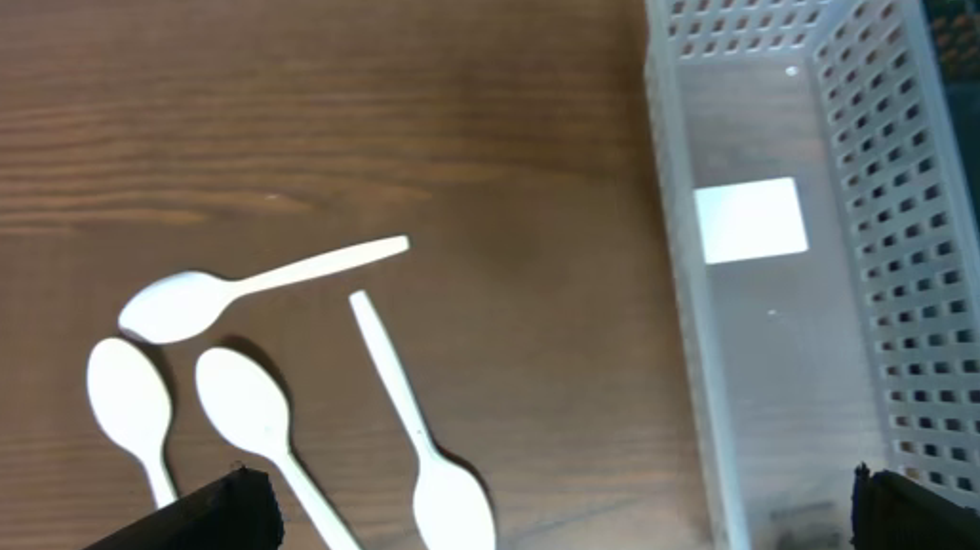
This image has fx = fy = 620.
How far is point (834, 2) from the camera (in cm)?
32.9
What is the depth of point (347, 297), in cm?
35.2
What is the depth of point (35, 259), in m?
0.354
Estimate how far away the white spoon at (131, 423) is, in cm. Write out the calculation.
Real size: about 3.6 cm
Edge pixels: (109, 435), (170, 405)
Size in the image = sqrt((170 - 109)^2 + (435 - 405)^2) = 68 px
Depth = focal length * real size / size in the image = 620 * 3.6 / 68 = 32.8 cm
